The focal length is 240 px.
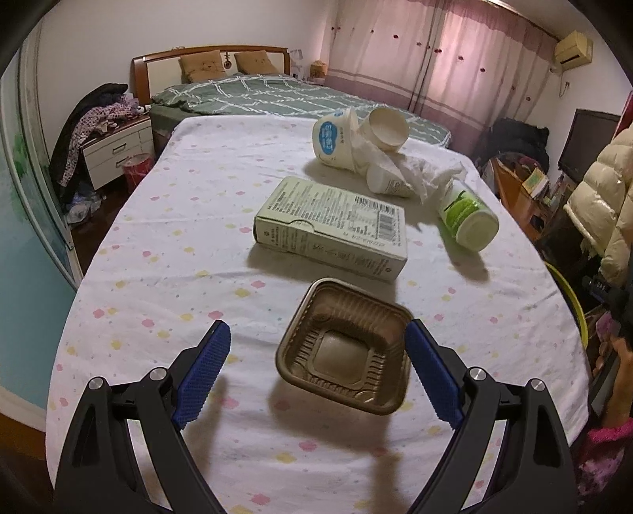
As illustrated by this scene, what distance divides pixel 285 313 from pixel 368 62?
11.047 ft

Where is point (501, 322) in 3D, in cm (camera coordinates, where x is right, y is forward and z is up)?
(18.2, 17.9, -6.0)

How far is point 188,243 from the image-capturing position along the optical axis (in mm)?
187

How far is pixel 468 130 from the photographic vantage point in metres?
2.07

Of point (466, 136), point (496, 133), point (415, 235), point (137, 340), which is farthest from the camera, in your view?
point (466, 136)

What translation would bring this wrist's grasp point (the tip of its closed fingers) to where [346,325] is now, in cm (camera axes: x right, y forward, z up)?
(2.2, 2.4, -0.8)

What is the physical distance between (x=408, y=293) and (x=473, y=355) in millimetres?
78

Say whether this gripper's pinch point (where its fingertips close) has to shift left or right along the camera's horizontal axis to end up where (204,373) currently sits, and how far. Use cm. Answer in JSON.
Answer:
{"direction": "left", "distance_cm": 4.3}

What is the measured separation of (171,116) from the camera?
1.21 metres

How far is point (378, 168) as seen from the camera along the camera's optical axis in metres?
0.25

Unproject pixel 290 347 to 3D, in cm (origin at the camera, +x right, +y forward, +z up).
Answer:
(-1.2, 12.0, -4.5)

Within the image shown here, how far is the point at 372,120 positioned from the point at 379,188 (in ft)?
0.27

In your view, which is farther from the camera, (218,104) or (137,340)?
(218,104)

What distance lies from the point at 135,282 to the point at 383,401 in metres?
0.19

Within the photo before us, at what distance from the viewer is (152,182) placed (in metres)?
0.24

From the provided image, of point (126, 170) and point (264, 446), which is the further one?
point (126, 170)

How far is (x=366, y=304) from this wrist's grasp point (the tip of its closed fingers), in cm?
3.8

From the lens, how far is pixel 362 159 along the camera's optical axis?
0.26 metres

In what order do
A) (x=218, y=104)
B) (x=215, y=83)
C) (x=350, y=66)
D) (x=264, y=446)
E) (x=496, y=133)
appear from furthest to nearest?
(x=350, y=66) → (x=496, y=133) → (x=215, y=83) → (x=218, y=104) → (x=264, y=446)

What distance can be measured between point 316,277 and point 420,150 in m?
0.39

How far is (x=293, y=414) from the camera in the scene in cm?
11.5

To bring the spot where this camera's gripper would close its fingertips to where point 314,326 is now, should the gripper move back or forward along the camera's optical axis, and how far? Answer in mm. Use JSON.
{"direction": "forward", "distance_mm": 21}

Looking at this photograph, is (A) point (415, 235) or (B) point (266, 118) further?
(B) point (266, 118)

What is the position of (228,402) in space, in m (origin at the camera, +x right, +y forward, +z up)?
(-0.047, 0.113, -0.080)

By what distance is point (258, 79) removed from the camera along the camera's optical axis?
1792 mm

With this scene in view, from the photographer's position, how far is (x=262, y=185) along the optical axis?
0.26m

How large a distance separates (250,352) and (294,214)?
10.4 cm
